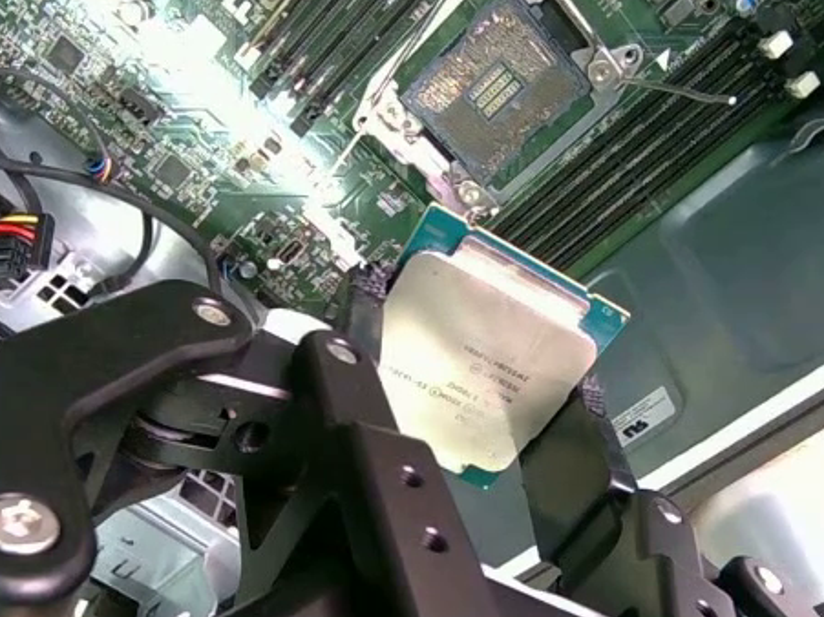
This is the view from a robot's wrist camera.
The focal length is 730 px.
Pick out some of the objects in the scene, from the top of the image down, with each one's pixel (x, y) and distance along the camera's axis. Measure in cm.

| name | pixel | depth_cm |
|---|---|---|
| black RAM slot | [636, 114] | 29.4 |
| black RAM slot | [656, 125] | 29.6 |
| black RAM slot | [665, 135] | 29.9 |
| black RAM slot | [707, 139] | 29.9 |

